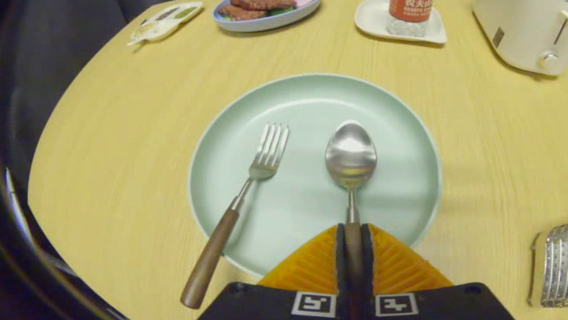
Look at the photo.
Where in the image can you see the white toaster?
column 531, row 19
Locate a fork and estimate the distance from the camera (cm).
column 217, row 240, 16.3 centimetres
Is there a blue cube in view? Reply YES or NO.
NO.
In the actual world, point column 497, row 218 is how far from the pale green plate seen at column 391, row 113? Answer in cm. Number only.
15.2
